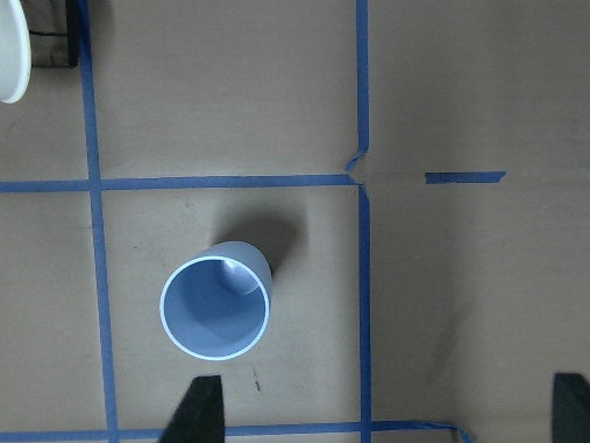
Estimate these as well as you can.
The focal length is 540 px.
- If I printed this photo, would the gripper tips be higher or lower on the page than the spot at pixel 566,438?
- In the photo, the gripper tips appear higher than the spot at pixel 566,438.
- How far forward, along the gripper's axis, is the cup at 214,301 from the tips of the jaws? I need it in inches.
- In the pointing direction, the distance still to close between the jaws and the cup at 214,301 is 12.1 inches.
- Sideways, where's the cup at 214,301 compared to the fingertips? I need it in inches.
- Taken left-right from the claw, the cup at 214,301 is located 5.1 inches to the left.
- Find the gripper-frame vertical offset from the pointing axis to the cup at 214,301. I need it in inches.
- The gripper's vertical error to the cup at 214,301, expressed in its own frame, is 3.0 inches down.
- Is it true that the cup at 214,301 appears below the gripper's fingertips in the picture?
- No.
